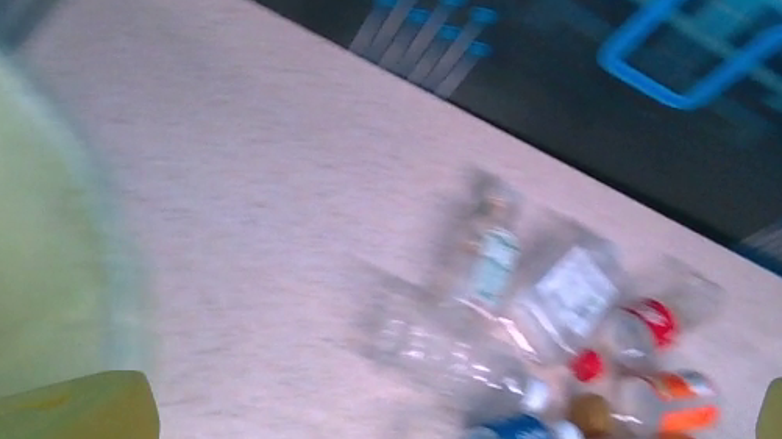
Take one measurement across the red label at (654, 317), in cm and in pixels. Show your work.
True size ≈ 5.0 cm
Opposite edges: (641, 302), (674, 341)
Apparent size = √((674 − 641)² + (341 − 302)²) = 51 px
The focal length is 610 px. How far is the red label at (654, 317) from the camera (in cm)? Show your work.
Distance = focal length × true size ÷ apparent size = 610 × 5.0 ÷ 51 = 59.8 cm
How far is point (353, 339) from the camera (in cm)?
51.2
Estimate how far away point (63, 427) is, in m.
0.074
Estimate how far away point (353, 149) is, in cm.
61.2
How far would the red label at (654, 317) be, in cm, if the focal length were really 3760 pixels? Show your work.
Distance = focal length × true size ÷ apparent size = 3760 × 5.0 ÷ 51 = 368.6 cm
